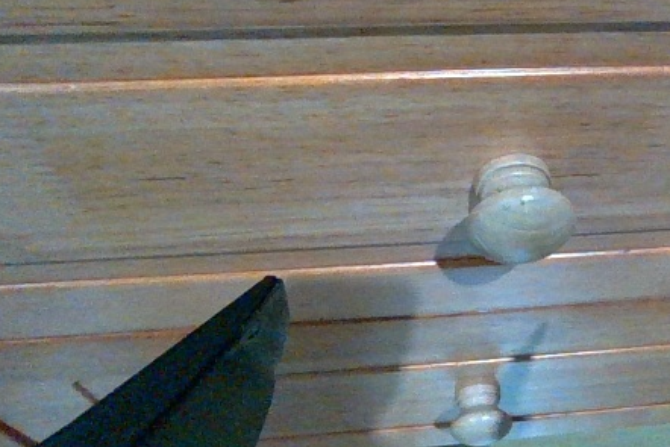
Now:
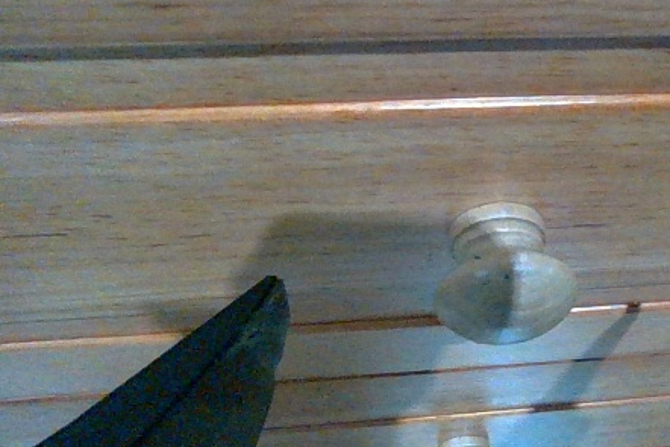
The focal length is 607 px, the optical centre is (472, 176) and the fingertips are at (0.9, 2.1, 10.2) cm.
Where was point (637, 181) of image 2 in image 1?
[621, 136]
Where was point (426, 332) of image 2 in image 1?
[452, 274]
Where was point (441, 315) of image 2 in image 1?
[469, 246]
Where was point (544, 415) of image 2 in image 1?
[548, 364]
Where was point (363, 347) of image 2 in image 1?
[398, 288]
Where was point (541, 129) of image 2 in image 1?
[548, 93]
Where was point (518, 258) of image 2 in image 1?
[530, 190]
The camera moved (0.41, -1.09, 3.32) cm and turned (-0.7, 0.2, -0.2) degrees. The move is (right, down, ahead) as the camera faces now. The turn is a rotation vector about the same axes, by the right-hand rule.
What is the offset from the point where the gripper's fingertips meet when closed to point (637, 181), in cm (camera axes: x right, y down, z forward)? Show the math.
Same point in image 1: (621, 136)
Lens distortion: small
With the camera's turn undone = (621, 136) rotated by (0.7, -0.2, 0.2) degrees = (619, 129)
Parallax in y = 129 - 181 = -52 px
Pixels from centre = 129 - 176 = -47 px
Depth = (focal length * move down - pixels from centre * move ahead) / parallax = (607 * (-1.09) - (-47) * 3.32) / (-52) = (-661.63 - (-156.04)) / (-52) = -505.59 / (-52) = 9.7 cm
Right of the camera = (x - centre x) * depth / focal length = (637 - 472) * 9.7 / 607 = 2.6 cm
Down from the camera = (y - centre y) * depth / focal length = (181 - 176) * 9.7 / 607 = 0.1 cm
Offset = (right, down, depth) - fingertips = (2.6, 0.1, 9.7) - (0.9, 2.1, 10.2) = (1.7, -2.0, -0.5) cm
Is that point where the fingertips would close? no
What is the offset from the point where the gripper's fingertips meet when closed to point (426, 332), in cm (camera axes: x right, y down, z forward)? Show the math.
Same point in image 1: (452, 274)
Lens distortion: small
With the camera's turn undone = (452, 274) rotated by (0.7, -0.2, 0.2) degrees = (450, 266)
Parallax in y = 266 - 332 = -66 px
Pixels from centre = 266 - 176 = 90 px
Depth = (focal length * move down - pixels from centre * move ahead) / parallax = (607 * (-1.09) - 90 * 3.32) / (-66) = (-661.63 - 298.8) / (-66) = -960.43 / (-66) = 14.6 cm
Right of the camera = (x - centre x) * depth / focal length = (426 - 472) * 14.6 / 607 = -1.1 cm
Down from the camera = (y - centre y) * depth / focal length = (332 - 176) * 14.6 / 607 = 3.8 cm
Offset = (right, down, depth) - fingertips = (-1.1, 3.8, 14.6) - (0.9, 2.1, 10.2) = (-2.0, 1.7, 4.4) cm
Is that point where the fingertips would close? no
